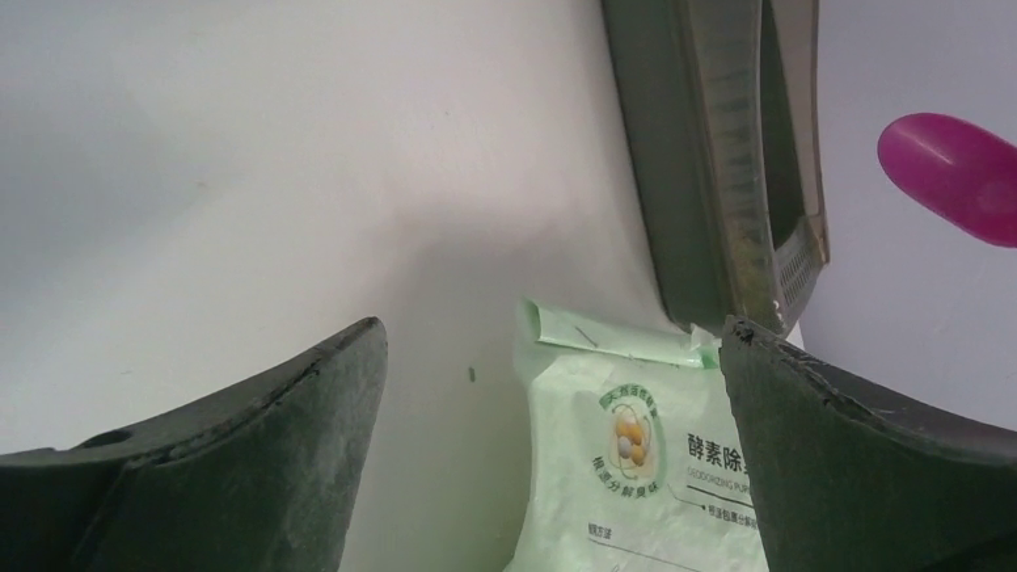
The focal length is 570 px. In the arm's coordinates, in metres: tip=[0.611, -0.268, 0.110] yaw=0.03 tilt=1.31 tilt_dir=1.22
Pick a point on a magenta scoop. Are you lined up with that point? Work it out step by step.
Magenta scoop: pixel (970, 177)
Going straight down, the gripper lands at: (350, 343)
Gap right in the picture ≈ 0.308 m
Gap up in the picture ≈ 0.116 m
Picture right, in the arm's axes = (cos(yaw), sin(yaw)) = (cos(0.03), sin(0.03)) = (1.000, 0.030)
Picture up, in the arm's axes = (-sin(yaw), cos(yaw)) = (-0.030, 1.000)
Move = gap right × picture right + gap up × picture up = 0.308 × (1.000, 0.030) + 0.116 × (-0.030, 1.000) = (0.305, 0.125) m
Target = tip + move = (0.611, -0.268) + (0.305, 0.125) = (0.916, -0.143) m
Distance to move = √(0.305² + 0.125²) = 0.330 m
Lined up (within 0.02 m)? 0.330 ≥ 0.02, so no
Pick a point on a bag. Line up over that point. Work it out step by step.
Bag: pixel (638, 500)
Going straight down, the gripper lands at: (350, 343)
Gap right in the picture ≈ 0.103 m
Gap up in the picture ≈ -0.061 m
Picture right, in the arm's axes = (cos(yaw), sin(yaw)) = (cos(0.03), sin(0.03)) = (1.000, 0.030)
Picture up, in the arm's axes = (-sin(yaw), cos(yaw)) = (-0.030, 1.000)
Move = gap right × picture right + gap up × picture up = 0.103 × (1.000, 0.030) + (-0.061) × (-0.030, 1.000) = (0.105, -0.058) m
Target = tip + move = (0.611, -0.268) + (0.105, -0.058) = (0.716, -0.326) m
Distance to move = √(0.105² + (-0.058)²) = 0.120 m
Lined up to begin with (within 0.02 m)? 0.120 ≥ 0.02, so no
